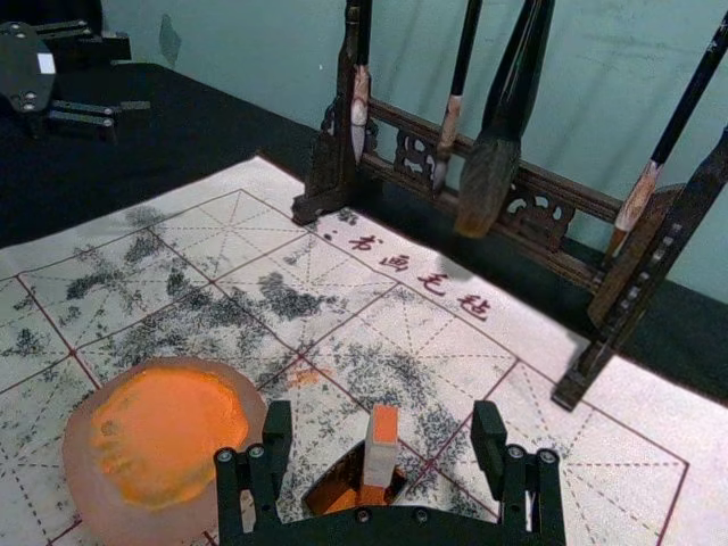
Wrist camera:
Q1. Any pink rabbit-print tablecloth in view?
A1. nope

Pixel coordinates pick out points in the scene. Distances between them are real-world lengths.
Q2. How far would I have to move to get from the point at 261,135 to the point at 377,107 in a straight line? Use a full sentence.
A2. Taking depth into account, the point at 261,135 and the point at 377,107 are 23.9 cm apart.

Q3. The point at 51,291 — depth? Use a full sentence.
A3. Along the camera's viewing axis, the point at 51,291 is 31.3 cm out.

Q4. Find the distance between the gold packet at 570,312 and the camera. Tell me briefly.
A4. I can't see the gold packet here.

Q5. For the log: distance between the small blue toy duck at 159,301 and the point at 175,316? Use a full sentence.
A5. I don't see the small blue toy duck anywhere in the frame.

Q6. Where in the image do you see any holder, and how far from the camera (in cm)?
A6. 329,484, 18.8 cm

